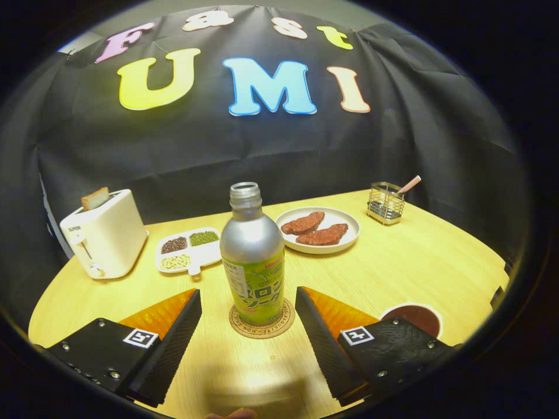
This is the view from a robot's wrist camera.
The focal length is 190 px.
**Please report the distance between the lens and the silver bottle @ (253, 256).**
about 141 millimeters

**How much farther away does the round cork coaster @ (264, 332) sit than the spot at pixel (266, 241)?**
about 41 millimeters

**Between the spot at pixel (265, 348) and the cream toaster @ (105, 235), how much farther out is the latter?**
about 54 millimeters

